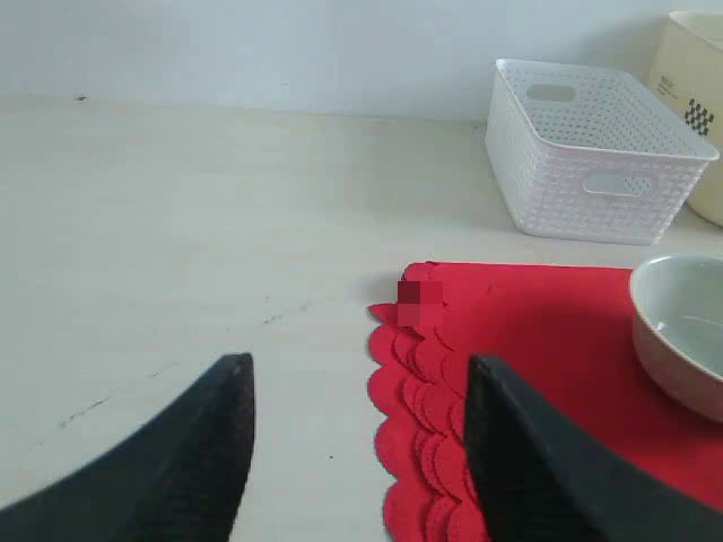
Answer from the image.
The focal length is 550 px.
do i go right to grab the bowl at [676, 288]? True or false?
True.

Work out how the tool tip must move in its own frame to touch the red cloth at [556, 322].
Shift 13.5 centimeters to the right, 11.4 centimeters down and 24.4 centimeters forward.

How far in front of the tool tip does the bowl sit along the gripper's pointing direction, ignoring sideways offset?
I'd say 24.7 centimeters.

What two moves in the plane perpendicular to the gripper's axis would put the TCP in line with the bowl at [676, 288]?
The in-plane displacement from the gripper axis to the bowl at [676, 288] amounts to 21.3 centimeters to the right and 8.9 centimeters down.

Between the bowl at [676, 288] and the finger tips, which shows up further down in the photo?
In the photo, the finger tips appear further down.

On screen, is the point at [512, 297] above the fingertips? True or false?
True.

